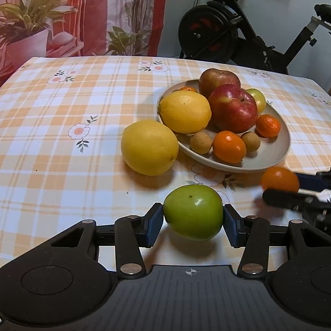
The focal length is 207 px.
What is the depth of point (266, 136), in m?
0.293
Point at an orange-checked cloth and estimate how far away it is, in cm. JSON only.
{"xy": [57, 126], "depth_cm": 24.2}
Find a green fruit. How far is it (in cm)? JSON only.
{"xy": [192, 211], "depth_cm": 13.2}
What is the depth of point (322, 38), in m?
0.997
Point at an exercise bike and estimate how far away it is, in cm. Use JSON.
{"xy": [248, 28], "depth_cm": 105.1}
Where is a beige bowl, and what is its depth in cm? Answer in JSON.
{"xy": [267, 157], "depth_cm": 26.8}
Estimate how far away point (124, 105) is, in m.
0.295
